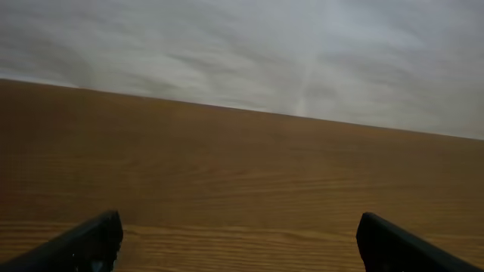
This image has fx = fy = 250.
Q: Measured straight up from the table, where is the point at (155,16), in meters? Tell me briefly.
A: Its height is 0.191 m.
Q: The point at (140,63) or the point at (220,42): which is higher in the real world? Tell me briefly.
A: The point at (220,42) is higher.
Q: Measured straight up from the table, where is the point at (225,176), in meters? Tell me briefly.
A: It's 0.000 m up.
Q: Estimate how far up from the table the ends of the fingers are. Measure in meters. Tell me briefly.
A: I'd estimate 0.176 m.
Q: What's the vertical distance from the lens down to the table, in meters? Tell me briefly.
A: It's 0.253 m up.
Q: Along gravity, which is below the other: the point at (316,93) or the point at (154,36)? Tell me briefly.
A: The point at (316,93) is lower.
